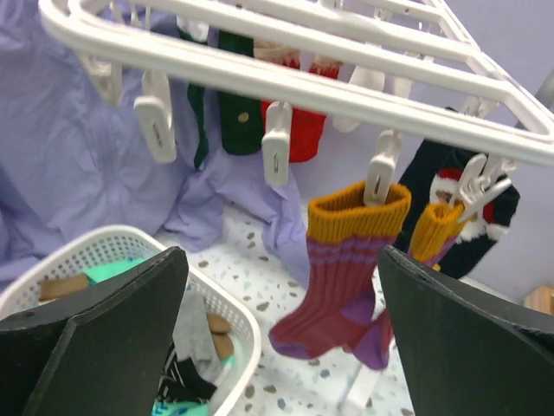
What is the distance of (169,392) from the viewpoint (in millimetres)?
459

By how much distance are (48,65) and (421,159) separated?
1.569 feet

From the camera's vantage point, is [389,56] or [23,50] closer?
[389,56]

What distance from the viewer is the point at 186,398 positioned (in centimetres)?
45.1

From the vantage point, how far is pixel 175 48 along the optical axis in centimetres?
16.5

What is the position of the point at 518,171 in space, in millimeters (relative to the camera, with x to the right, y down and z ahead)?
(365, -66, 525)

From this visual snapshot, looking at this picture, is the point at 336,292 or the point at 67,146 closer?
the point at 336,292

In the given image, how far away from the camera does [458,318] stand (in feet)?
0.26

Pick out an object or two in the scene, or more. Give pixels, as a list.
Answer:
- hanger [346, 95]

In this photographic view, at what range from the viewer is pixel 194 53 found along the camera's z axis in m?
0.17

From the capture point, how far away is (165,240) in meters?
0.66

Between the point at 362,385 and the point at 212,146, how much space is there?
0.46m

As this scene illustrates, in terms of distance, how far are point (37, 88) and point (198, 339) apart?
0.41 m

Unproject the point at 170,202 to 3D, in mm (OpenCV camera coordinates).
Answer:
(-209, -20, 631)

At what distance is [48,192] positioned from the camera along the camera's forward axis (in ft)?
1.72

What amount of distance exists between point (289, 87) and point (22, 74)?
433mm

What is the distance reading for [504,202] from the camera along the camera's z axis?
0.27 meters

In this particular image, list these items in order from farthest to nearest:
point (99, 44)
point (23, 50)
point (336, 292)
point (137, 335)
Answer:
point (23, 50), point (336, 292), point (99, 44), point (137, 335)
